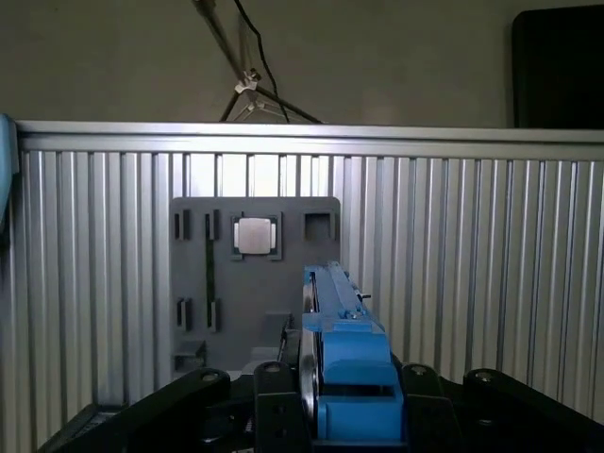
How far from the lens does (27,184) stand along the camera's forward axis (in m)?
0.456

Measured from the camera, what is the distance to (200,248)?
0.451 metres

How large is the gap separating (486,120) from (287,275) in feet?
3.490

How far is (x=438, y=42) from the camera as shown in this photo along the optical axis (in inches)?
47.61

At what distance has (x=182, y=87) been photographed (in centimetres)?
122.2

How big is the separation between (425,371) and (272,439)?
51 mm

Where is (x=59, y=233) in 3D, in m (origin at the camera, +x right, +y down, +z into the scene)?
(-0.306, 0.006, 0.459)

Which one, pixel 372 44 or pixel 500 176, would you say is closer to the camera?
pixel 500 176

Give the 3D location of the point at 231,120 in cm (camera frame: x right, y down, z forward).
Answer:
(-22.4, -33.6, 114.4)

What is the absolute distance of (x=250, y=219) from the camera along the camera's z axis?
0.435 meters

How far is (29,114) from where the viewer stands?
1.241 m

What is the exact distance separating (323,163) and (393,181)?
8.9 centimetres

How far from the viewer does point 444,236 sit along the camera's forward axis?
0.459 meters

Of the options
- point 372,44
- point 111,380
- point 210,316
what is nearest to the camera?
point 210,316

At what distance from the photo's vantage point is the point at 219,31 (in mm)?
630

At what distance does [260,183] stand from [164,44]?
1.028 metres

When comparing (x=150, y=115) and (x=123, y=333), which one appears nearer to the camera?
(x=123, y=333)

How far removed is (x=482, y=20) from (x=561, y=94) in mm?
351

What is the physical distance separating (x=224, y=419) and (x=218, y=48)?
132.4cm

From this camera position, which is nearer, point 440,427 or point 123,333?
point 440,427

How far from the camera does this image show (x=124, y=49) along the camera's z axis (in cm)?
121.9

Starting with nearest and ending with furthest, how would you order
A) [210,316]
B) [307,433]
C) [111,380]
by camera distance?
[307,433], [210,316], [111,380]

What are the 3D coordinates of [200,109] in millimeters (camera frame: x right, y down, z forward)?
(-343, -398, 1224)
